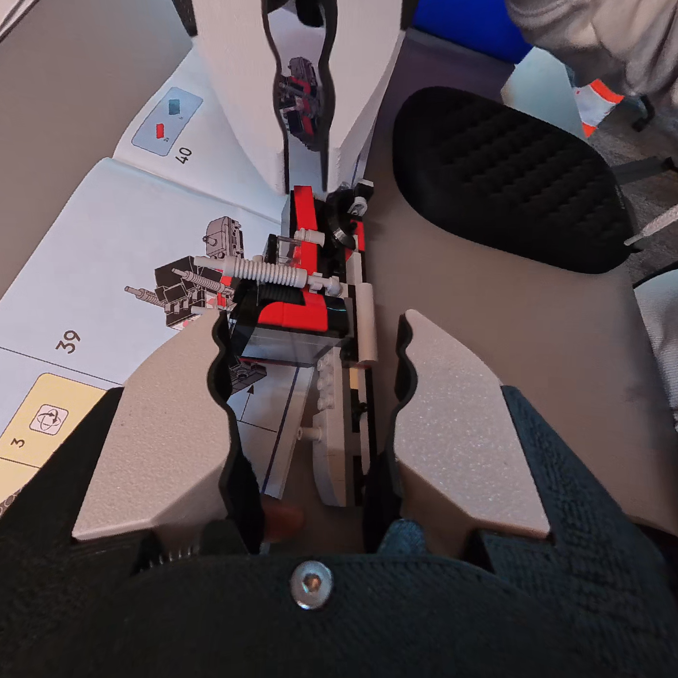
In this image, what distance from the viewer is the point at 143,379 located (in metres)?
0.088

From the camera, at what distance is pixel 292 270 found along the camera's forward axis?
124mm

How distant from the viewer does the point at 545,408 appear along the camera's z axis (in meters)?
0.202

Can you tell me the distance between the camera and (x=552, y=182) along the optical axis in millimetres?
255

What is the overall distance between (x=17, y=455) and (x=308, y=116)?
0.234 meters

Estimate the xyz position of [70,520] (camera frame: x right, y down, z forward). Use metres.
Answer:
(-0.046, 0.031, 0.058)

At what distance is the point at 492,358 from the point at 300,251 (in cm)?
12.7

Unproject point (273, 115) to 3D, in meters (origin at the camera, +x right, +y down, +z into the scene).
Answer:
(-0.024, -0.077, 0.122)

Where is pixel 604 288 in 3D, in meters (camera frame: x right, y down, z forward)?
(0.181, -0.035, 0.261)

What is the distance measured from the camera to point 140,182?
16.9 cm

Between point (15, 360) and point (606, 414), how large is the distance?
0.289 metres

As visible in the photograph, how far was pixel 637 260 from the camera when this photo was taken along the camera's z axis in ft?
5.285

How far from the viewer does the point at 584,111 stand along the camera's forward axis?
1.010 meters

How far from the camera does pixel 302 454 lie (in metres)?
0.148

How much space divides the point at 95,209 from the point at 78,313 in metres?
0.053

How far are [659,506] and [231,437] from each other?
24.0 cm

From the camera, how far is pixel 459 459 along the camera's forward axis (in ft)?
0.240
